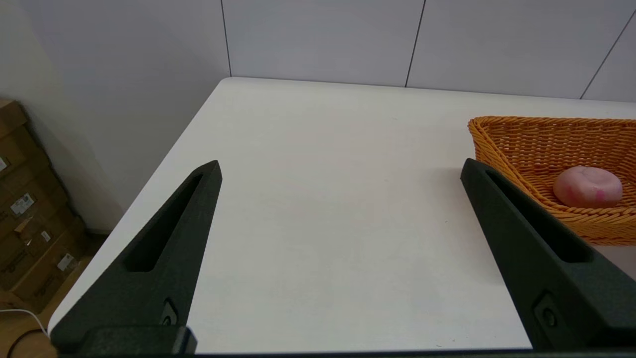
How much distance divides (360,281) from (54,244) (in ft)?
3.58

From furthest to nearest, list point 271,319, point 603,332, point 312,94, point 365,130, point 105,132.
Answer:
point 105,132, point 312,94, point 365,130, point 271,319, point 603,332

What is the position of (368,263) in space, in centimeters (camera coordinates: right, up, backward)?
(5.0, -8.7, -35.1)

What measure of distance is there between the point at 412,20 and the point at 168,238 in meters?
0.68

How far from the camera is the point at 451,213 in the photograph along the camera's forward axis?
421 mm

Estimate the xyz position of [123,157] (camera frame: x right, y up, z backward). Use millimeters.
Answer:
(-547, 72, -876)

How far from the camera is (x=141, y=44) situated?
0.67m

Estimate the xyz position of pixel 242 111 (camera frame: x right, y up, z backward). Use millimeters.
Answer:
(-146, 132, -583)

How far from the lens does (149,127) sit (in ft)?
2.65

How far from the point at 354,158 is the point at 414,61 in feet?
1.08

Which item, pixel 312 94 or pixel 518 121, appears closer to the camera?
pixel 518 121

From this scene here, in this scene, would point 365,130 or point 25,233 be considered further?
point 25,233

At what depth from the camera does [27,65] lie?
2.334ft

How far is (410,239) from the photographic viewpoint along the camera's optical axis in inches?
14.99

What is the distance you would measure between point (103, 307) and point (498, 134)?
49.0 centimetres

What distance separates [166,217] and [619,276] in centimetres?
11.1

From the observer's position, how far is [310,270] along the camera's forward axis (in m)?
0.34

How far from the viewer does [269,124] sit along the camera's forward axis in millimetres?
556

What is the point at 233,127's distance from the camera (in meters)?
0.54

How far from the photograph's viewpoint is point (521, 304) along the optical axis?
0.09m

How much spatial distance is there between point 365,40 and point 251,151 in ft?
1.17

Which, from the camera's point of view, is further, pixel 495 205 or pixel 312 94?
pixel 312 94

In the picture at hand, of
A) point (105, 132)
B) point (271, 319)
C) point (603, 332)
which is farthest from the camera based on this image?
point (105, 132)
